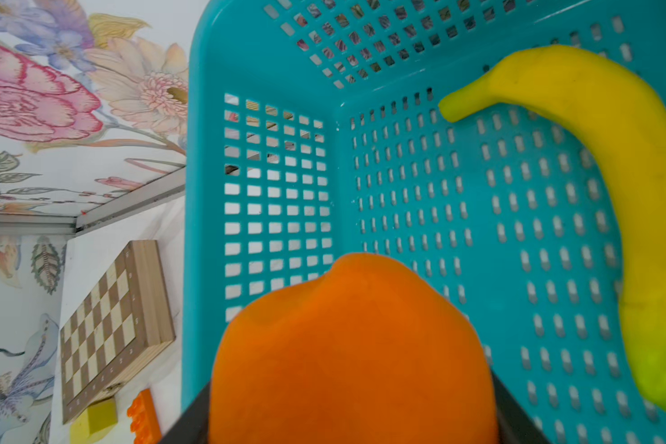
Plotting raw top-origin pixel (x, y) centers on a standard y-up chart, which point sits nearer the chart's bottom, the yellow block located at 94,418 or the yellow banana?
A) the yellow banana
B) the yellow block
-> A
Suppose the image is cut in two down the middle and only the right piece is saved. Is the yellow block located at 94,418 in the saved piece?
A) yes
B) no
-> B
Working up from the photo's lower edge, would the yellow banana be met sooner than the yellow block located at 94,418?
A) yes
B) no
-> B
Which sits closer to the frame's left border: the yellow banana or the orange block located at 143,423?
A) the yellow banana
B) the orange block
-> B
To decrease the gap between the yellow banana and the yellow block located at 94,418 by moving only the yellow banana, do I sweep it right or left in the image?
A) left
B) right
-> A
